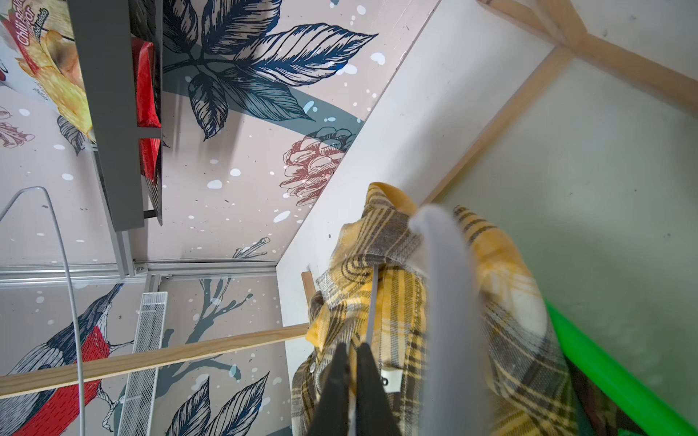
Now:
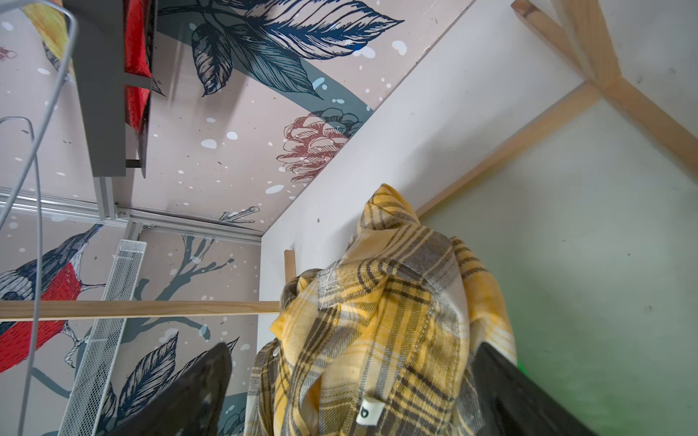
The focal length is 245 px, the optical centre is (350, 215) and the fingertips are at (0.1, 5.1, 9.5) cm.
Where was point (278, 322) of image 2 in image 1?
[312, 330]
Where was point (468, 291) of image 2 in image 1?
[478, 249]
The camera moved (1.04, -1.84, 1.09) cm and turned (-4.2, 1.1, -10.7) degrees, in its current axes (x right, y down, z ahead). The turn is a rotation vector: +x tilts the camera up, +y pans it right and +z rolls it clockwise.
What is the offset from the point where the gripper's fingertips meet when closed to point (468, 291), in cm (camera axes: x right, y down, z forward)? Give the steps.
In image 1: (478, 249)
Lens distortion: small, but non-square pixels can throw off triangulation
Estimated depth ≈ 15.2 cm
Right of the camera ≈ 7.3 cm
Down from the camera ≈ 4.4 cm
Offset = (right, down, depth) - fingertips = (7.3, 4.4, 15.2) - (0.1, 5.1, 9.5) = (7.2, -0.7, 5.7) cm
Between the fingers? no
